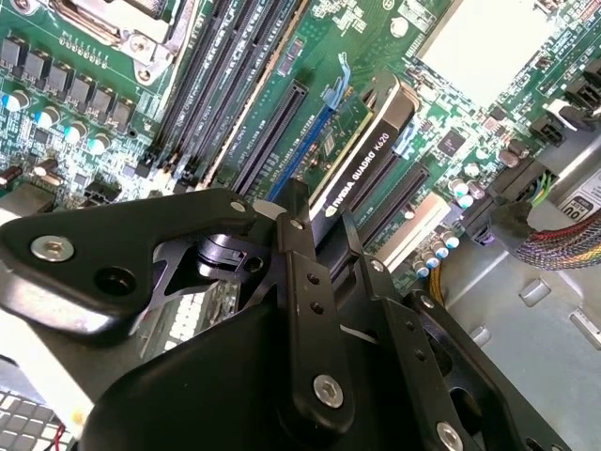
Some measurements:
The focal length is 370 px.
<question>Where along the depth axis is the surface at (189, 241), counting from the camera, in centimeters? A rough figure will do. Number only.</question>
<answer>9</answer>
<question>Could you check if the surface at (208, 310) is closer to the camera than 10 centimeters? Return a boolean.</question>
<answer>false</answer>
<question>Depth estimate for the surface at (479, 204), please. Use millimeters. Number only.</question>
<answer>211</answer>
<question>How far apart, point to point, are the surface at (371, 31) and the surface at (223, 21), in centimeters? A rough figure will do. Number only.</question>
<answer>7</answer>
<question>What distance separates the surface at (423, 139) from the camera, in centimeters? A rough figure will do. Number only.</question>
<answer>20</answer>
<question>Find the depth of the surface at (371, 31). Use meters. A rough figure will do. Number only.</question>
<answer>0.17</answer>
